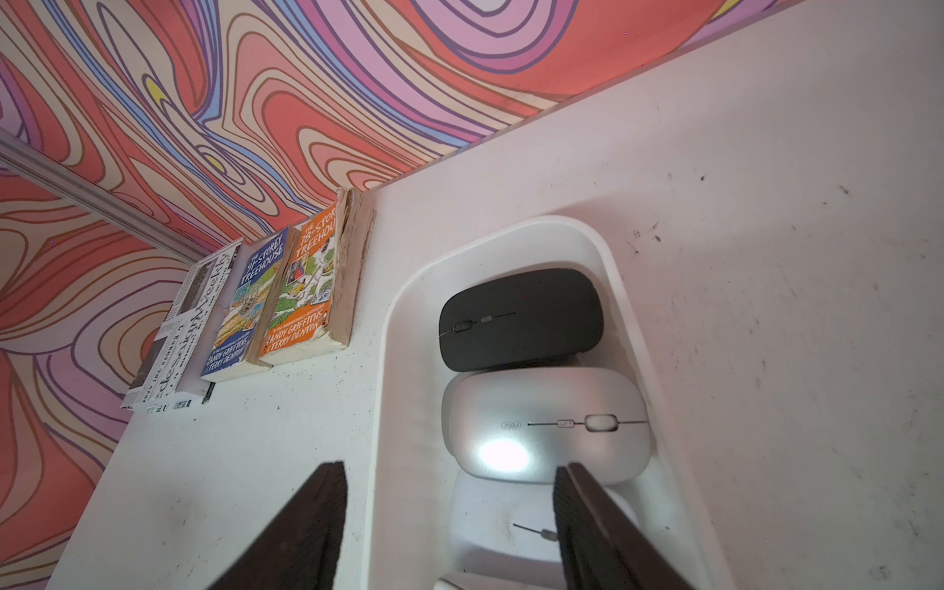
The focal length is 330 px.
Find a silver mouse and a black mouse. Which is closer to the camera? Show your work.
Silver mouse: pixel (526, 421), depth ≈ 18.6 cm
Black mouse: pixel (529, 316), depth ≈ 21.4 cm
Comparison: 18.6 < 21.4
Closer: silver mouse
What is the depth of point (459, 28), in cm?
34.9
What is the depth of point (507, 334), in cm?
21.6
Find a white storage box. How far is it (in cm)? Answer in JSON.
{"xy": [408, 558], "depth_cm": 20.1}
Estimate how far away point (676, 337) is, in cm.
20.8
